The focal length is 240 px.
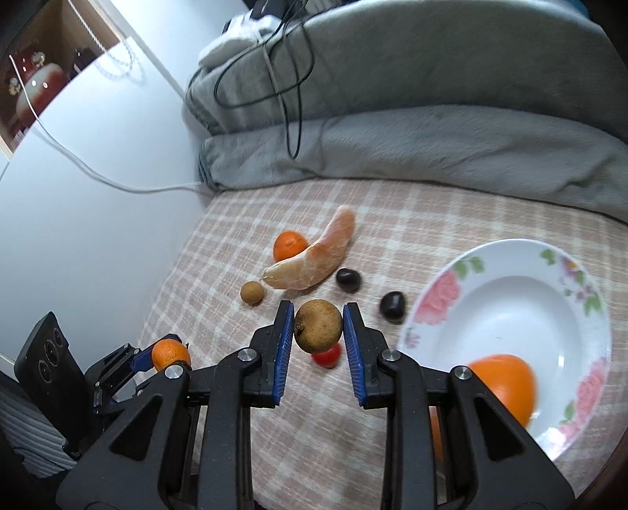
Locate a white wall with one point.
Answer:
[98, 220]

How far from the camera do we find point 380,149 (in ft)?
0.79

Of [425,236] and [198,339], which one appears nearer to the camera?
[425,236]

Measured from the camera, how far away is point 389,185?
0.27 meters

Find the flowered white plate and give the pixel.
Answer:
(576,282)

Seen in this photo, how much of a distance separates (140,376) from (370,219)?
16.59 inches

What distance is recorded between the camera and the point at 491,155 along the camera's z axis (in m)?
0.18

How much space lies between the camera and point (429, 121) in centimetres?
20.4

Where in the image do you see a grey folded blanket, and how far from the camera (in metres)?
[412, 144], 0.218 metres

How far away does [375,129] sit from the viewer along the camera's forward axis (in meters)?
0.24

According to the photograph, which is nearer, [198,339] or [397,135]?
[397,135]

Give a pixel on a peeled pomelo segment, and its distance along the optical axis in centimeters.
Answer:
(314, 263), 22.3 centimeters

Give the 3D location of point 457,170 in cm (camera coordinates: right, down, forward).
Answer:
(14.4, -7.8, 20.6)

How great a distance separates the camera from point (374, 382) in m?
0.07

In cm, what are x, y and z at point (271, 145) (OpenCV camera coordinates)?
(-6.7, -15.4, 33.9)

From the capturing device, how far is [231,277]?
29.7 centimetres

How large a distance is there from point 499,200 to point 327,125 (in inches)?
8.51

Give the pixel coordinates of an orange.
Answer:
(504,383)

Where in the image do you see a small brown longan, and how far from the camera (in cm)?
[317,325], 11.0 cm

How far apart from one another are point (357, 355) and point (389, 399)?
21mm

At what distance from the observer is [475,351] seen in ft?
0.45

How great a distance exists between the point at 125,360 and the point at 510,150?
1.387 feet

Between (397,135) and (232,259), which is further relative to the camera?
(232,259)
